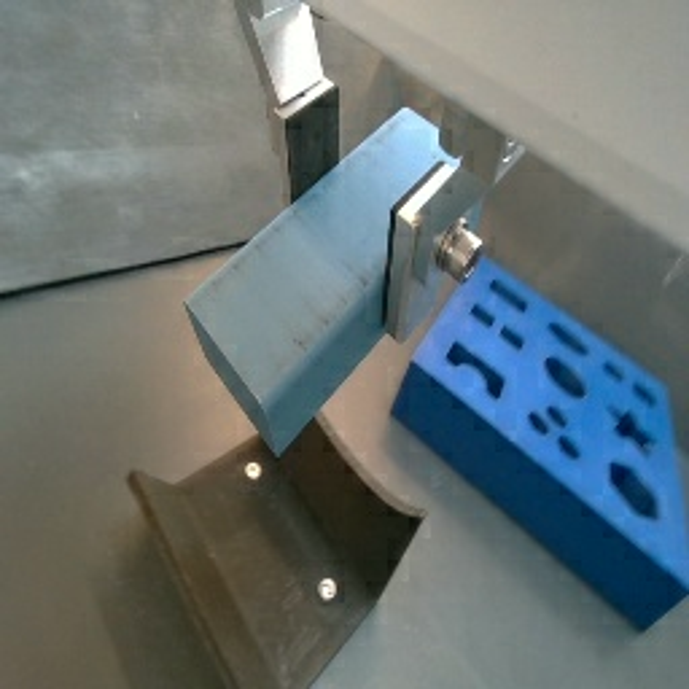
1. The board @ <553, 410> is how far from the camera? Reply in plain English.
Depth: 36.9 cm.
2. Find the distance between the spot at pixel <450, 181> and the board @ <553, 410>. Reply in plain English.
About 31.2 cm, straight-line.
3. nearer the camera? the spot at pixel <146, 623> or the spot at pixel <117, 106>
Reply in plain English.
Pretty sure it's the spot at pixel <146, 623>.
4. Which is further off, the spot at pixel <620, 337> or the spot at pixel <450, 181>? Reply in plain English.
The spot at pixel <620, 337> is further.
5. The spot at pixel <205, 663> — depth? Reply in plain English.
I'd say 21.9 cm.
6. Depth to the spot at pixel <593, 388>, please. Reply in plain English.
It's roughly 40.8 cm from the lens.
